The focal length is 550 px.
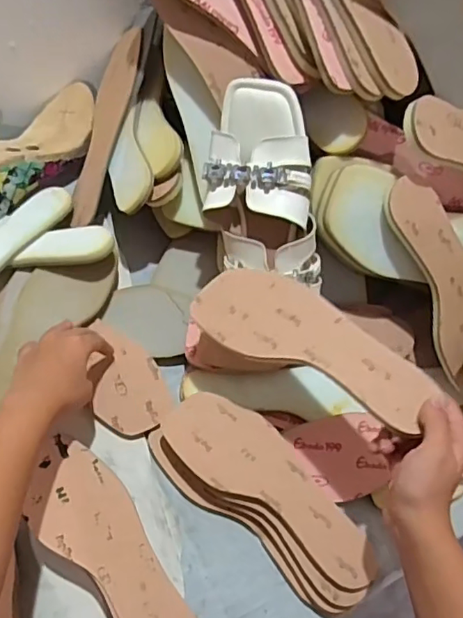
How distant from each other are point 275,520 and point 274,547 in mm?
35

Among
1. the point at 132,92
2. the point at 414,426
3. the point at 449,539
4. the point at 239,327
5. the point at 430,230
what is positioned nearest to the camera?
the point at 449,539

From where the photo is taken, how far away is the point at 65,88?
28.91 inches

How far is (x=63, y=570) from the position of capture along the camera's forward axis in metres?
0.503

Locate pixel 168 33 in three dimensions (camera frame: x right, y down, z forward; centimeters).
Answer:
(-6.5, -26.9, 58.9)

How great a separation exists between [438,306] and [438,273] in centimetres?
3.3

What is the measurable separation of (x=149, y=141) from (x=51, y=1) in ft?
0.654

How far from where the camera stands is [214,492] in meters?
0.525

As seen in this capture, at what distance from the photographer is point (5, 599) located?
0.433 metres

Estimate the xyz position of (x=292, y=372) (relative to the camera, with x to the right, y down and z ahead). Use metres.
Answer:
(0.066, 0.072, 0.602)

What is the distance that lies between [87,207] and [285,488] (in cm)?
38.7

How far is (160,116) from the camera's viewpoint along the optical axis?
645 millimetres

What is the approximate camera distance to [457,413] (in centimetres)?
43.8

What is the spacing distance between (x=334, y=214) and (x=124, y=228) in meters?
0.275

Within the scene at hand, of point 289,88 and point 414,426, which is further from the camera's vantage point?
point 289,88

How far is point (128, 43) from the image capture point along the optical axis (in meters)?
0.694

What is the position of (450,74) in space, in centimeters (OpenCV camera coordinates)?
(20.4, -21.6, 57.0)

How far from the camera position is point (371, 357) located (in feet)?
1.511

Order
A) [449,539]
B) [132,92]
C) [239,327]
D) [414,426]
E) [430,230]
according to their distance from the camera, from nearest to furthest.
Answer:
[449,539], [414,426], [239,327], [430,230], [132,92]

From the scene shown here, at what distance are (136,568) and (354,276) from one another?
396 millimetres

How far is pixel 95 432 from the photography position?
1.866 feet

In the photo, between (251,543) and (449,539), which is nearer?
(449,539)

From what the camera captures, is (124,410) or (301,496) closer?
(301,496)
